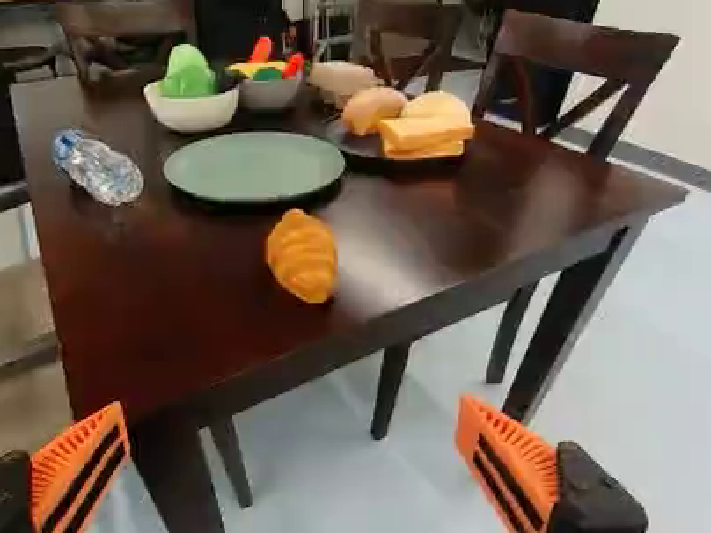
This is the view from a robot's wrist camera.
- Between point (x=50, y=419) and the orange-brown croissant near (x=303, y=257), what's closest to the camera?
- The orange-brown croissant near (x=303, y=257).
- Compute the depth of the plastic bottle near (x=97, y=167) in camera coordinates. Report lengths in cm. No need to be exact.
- 48 centimetres.
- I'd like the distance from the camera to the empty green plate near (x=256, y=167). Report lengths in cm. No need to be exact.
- 62 centimetres.
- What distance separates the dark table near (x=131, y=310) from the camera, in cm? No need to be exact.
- 35 centimetres.
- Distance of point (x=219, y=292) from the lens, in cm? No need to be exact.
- 38 centimetres.
